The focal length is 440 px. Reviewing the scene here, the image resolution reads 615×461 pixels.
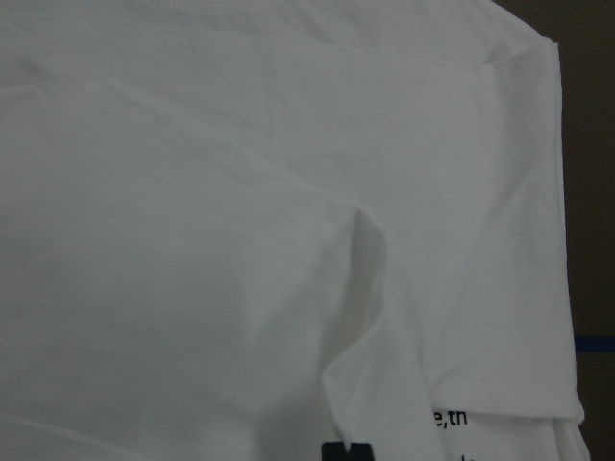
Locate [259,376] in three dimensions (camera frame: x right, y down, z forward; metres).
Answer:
(-0.021, 0.063, 0.189)

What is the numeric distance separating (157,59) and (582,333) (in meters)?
0.288

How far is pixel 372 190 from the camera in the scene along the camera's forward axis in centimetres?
23.8

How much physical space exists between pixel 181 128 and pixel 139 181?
0.107 ft

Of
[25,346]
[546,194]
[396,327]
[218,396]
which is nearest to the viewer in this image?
[25,346]

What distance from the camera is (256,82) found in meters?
0.227

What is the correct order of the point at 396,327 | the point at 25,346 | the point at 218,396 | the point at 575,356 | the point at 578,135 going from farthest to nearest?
1. the point at 578,135
2. the point at 575,356
3. the point at 396,327
4. the point at 218,396
5. the point at 25,346

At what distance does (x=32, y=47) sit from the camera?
18.9 cm

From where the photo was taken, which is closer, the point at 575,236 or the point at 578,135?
the point at 575,236

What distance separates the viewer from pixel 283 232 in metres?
0.213

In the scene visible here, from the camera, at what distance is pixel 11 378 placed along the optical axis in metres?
0.157

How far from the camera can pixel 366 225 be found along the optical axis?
23.1 centimetres

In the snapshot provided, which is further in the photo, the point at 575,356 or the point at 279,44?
the point at 575,356

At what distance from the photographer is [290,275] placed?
0.208m

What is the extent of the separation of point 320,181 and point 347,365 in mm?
93

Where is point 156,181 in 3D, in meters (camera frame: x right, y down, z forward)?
(-0.067, -0.021, 0.195)

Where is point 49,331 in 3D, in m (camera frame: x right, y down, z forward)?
(-0.096, 0.038, 0.165)

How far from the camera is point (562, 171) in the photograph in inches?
11.84

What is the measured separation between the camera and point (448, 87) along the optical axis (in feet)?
0.913

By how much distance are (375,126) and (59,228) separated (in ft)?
0.542

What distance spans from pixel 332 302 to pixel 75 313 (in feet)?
0.360

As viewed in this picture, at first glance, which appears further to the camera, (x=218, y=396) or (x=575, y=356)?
(x=575, y=356)

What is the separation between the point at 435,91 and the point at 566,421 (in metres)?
0.205
